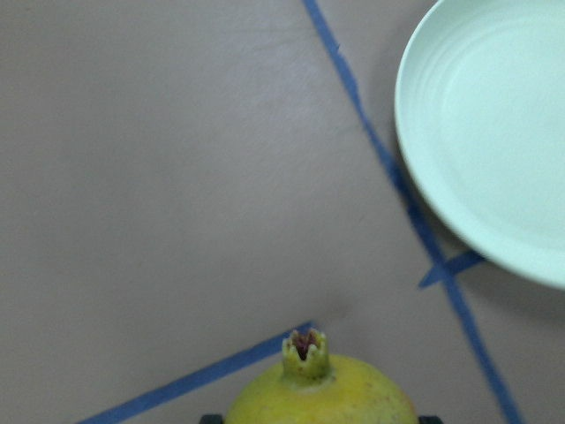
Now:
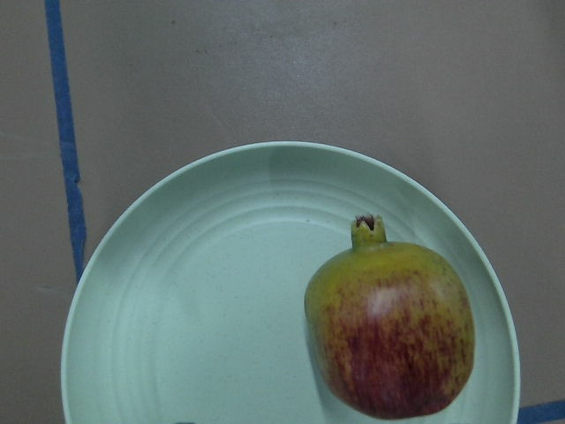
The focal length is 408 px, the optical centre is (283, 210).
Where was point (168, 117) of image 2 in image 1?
out of view
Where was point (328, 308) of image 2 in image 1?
out of view
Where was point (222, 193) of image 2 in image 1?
[467, 18]
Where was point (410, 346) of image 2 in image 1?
out of view
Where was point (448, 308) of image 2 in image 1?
out of view
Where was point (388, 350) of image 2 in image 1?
out of view
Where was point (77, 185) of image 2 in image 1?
[338, 51]
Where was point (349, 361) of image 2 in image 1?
out of view
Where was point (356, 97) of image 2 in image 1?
out of view
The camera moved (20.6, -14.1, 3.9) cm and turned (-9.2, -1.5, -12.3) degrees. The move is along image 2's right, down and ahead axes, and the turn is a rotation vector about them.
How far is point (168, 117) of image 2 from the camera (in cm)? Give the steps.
Match in image 1: out of view, so can't triangulate
Depth by eye ≈ 25.0 cm
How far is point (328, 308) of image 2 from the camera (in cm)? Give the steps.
Match in image 1: out of view, so can't triangulate
Depth by eye ≈ 16.6 cm
